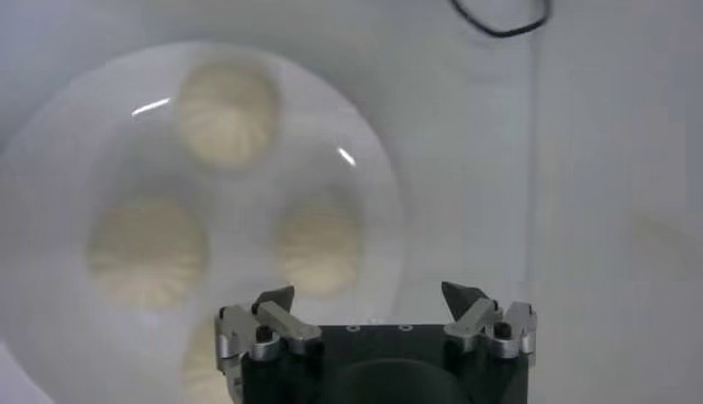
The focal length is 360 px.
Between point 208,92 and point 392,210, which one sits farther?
point 392,210

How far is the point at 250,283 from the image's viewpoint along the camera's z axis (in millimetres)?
314

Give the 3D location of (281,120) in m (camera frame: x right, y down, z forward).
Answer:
(-0.064, -0.078, 0.320)

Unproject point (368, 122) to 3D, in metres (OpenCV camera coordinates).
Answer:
(0.014, -0.087, 0.366)

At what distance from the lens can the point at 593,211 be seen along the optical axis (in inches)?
19.46

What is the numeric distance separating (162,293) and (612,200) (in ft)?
1.874

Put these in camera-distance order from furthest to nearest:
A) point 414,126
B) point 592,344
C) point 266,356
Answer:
point 592,344 → point 414,126 → point 266,356

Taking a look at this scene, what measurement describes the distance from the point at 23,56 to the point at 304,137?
0.688ft

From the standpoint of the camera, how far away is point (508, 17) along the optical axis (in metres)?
0.439

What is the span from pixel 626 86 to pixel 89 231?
0.676 meters

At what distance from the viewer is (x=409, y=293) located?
0.385m

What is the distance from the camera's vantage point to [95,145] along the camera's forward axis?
26.1 cm

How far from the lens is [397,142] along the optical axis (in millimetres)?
379

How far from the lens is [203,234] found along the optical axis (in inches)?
11.77

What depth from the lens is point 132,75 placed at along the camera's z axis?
0.865 ft

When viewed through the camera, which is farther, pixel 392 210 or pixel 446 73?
pixel 446 73

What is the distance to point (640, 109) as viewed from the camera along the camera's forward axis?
53.5cm

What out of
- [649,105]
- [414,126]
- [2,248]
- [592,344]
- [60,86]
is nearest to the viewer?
[2,248]

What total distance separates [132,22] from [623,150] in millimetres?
616

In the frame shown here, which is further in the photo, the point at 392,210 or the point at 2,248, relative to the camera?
the point at 392,210

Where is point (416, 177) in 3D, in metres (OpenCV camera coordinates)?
(0.067, -0.034, 0.388)

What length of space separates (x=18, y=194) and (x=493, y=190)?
0.436 m

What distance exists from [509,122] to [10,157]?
468 millimetres
